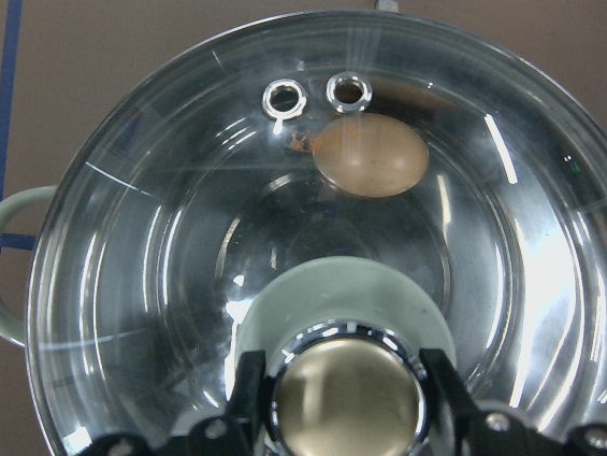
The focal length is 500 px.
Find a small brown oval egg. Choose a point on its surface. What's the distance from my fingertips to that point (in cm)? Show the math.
Where the fingertips would meet: at (341, 381), depth ≈ 16.0 cm
Small brown oval egg: at (370, 154), depth ≈ 24.3 cm
Ahead = object depth − fingertip depth = 24.3 − 16.0 = 8.3 cm
Right of the fingertips ≈ 1.9 cm
Down from the fingertips ≈ -8.0 cm
Total distance = √(ahead² + right² + down²) = √(8.3² + 1.9² + (-8.0)²) = 11.7 cm
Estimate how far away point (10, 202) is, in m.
0.213
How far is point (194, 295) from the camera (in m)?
0.263
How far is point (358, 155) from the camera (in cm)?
24.4
